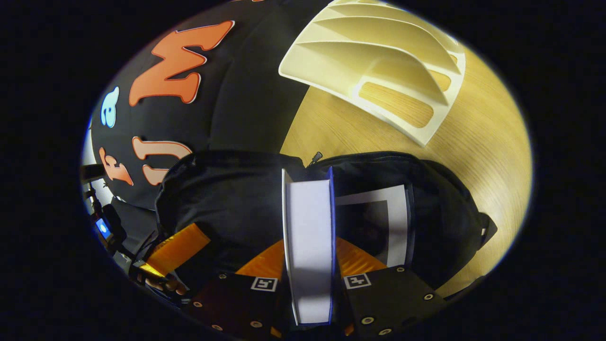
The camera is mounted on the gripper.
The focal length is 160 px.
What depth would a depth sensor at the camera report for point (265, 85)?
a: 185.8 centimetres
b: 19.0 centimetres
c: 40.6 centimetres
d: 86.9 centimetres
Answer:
c
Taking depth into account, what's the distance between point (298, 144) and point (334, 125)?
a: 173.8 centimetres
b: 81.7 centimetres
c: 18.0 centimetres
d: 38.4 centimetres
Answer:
c
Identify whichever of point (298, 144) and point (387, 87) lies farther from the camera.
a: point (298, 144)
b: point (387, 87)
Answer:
a
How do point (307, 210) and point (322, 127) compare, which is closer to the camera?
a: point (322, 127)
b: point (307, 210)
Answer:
b
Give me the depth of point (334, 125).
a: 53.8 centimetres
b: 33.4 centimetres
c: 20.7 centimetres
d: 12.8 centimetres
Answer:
b
